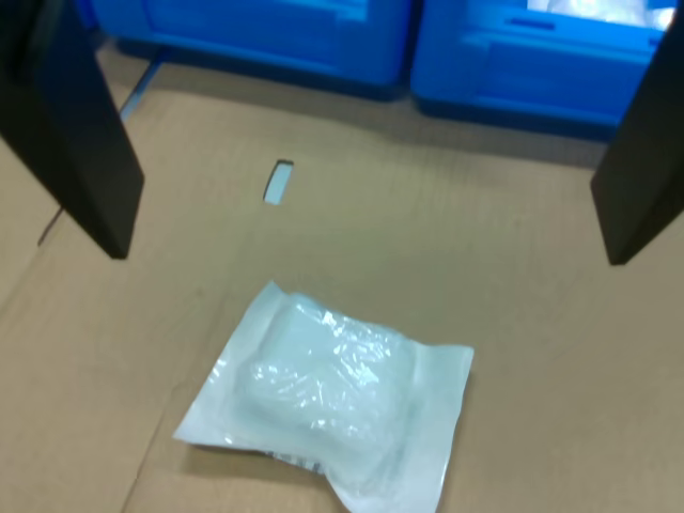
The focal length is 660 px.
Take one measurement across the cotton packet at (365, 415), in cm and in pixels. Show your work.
True size ≈ 8.4 cm
Edge pixels: (215, 367), (452, 443)
Size in pixels = √((452 - 215)² + (443 - 367)²) = 249 px
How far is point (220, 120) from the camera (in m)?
0.32
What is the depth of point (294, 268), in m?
0.27
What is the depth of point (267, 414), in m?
0.20
